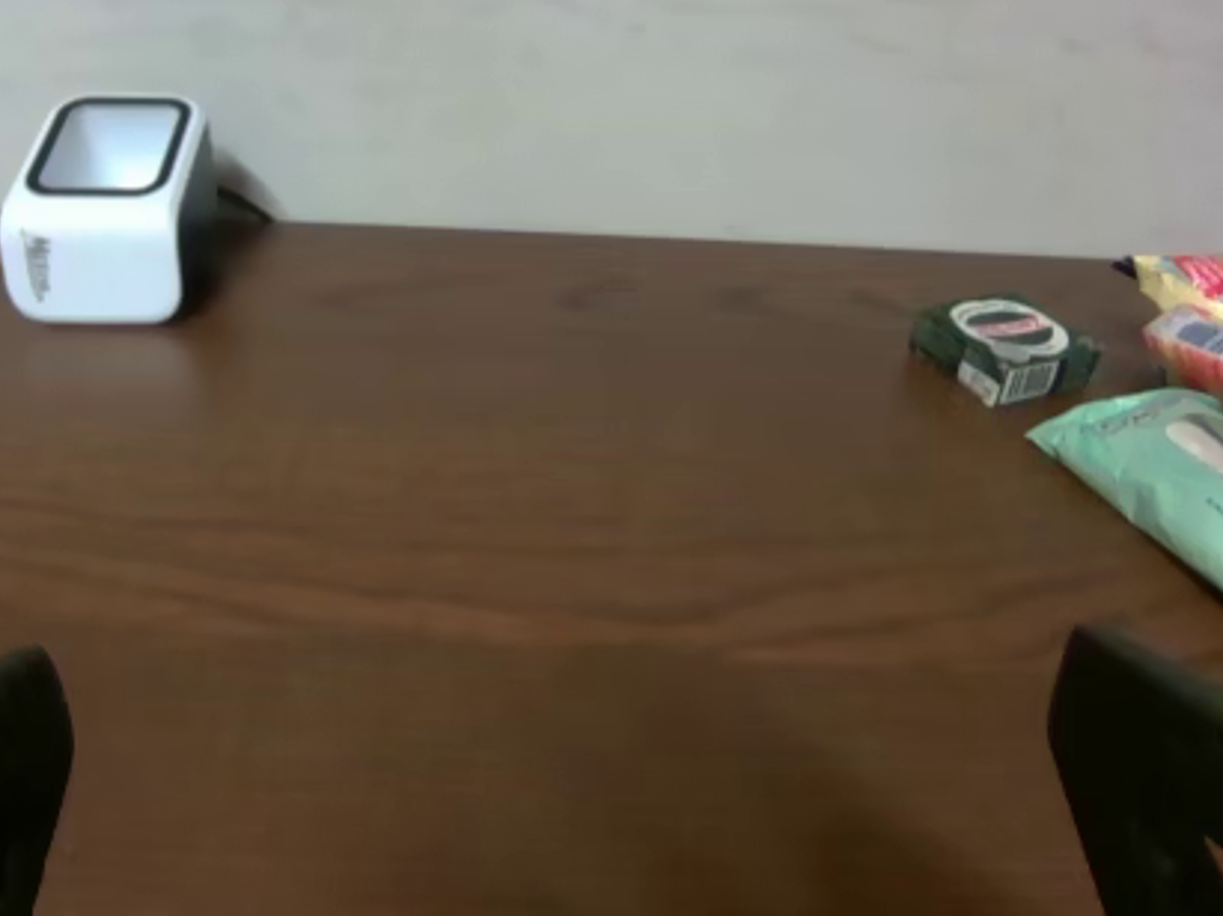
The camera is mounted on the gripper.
Q1. Consider the small teal packet. Is the small green box at column 989, row 337 to its right or its left in the image?
[A] right [B] left
A1. [B] left

Q2. Is a gripper opening of 15 cm wide enough to fit around the small green box at column 989, row 337?
[A] Yes [B] No
A2. [A] Yes

